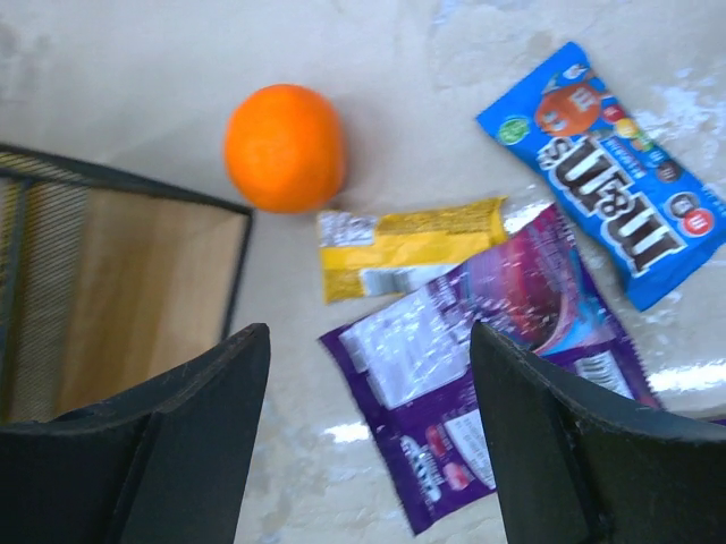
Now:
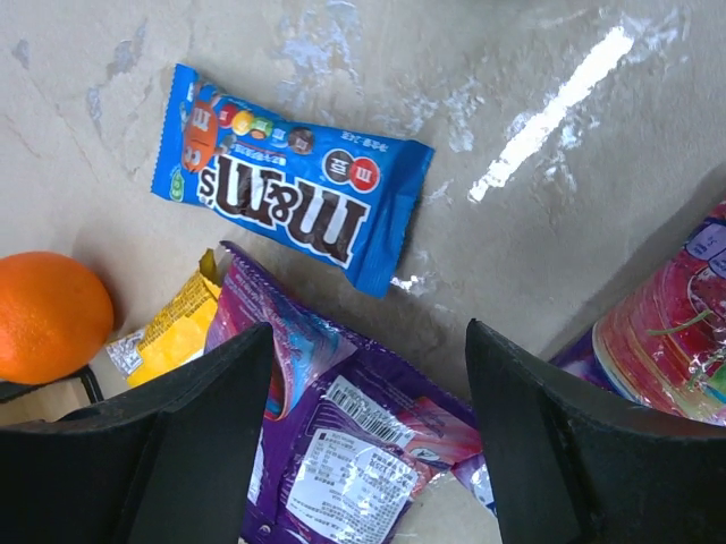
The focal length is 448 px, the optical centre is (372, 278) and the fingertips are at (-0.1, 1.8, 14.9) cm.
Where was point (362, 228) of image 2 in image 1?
[667, 257]
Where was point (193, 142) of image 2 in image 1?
[562, 111]
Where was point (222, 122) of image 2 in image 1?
[606, 116]
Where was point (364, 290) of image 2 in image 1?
[631, 298]
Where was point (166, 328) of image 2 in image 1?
[420, 231]
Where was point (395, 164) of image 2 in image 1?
[722, 231]
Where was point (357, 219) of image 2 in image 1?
[667, 249]
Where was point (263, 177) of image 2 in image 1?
[612, 175]
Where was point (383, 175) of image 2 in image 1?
[712, 232]
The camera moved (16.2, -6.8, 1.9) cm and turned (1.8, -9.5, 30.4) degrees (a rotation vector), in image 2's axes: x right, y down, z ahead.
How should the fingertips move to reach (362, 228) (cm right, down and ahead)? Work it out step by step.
Match in image 1: (667, 257)
Lens distortion: small
Corrected for the turn = (667, 257) rotated by (-1.8, 9.5, -30.4) degrees = (725, 84)
Shift in x = 725 − 362 = 363 px
Pixels from centre = 725 − 372 = 353 px
Depth = (focal length × move right − pixels from centre × move ahead) / shift = (448 × 16.2 − 353 × 1.9) / 363 = (7257.6 − 670.7) / 363 = 6586.9 / 363 = 18.1 cm
Right of the camera = (x − centre x) × depth / focal length = (362 − 372) × 18.1 / 448 = -0.4 cm
Down from the camera = (y − centre y) × depth / focal length = (228 − 278) × 18.1 / 448 = -2.0 cm
Offset = (right, down, depth) − fingertips = (-0.4, -2.0, 18.1) − (-0.1, 1.8, 14.9) = (-0.3, -3.8, 3.2) cm
Between the fingers? no
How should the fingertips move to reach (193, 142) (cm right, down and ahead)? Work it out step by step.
Match in image 1: (562, 111)
Lens distortion: small
Corrected for the turn = (562, 111) rotated by (-1.8, 9.5, -30.4) degrees = (532, 19)
Shift in x = 532 − 193 = 339 px
Pixels from centre = 532 − 372 = 160 px
Depth = (focal length × move right − pixels from centre × move ahead) / shift = (448 × 16.2 − 160 × 1.9) / 339 = (7257.6 − 304) / 339 = 6953.6 / 339 = 20.5 cm
Right of the camera = (x − centre x) × depth / focal length = (193 − 372) × 20.5 / 448 = -8.2 cm
Down from the camera = (y − centre y) × depth / focal length = (142 − 278) × 20.5 / 448 = -6.2 cm
Offset = (right, down, depth) − fingertips = (-8.2, -6.2, 20.5) − (-0.1, 1.8, 14.9) = (-8.1, -8.0, 5.6) cm
Between the fingers? no
